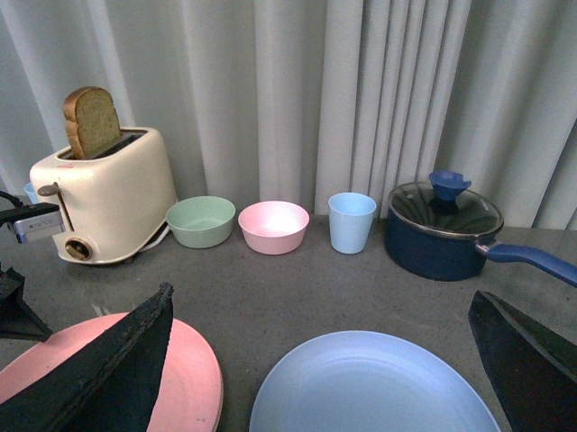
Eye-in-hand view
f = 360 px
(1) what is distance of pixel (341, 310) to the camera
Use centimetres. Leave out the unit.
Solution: 47.2
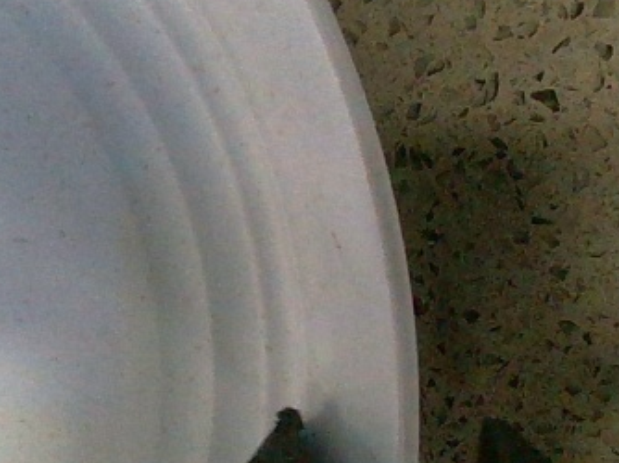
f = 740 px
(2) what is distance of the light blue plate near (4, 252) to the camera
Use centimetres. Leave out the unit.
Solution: 11.0
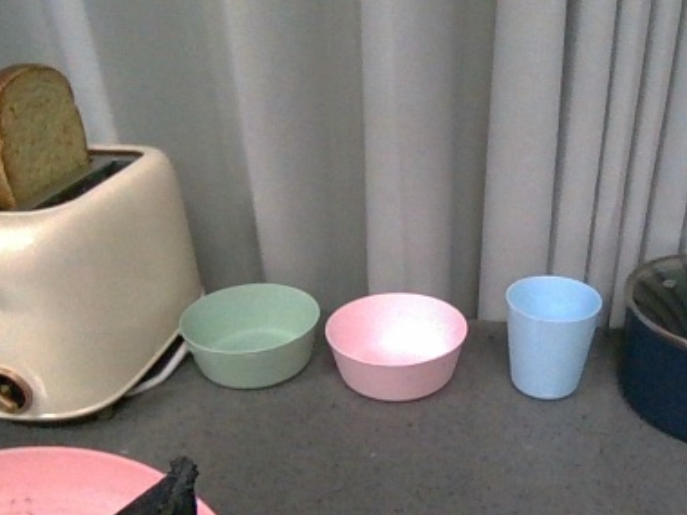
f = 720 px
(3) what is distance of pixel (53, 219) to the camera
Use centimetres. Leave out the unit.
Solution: 51.9
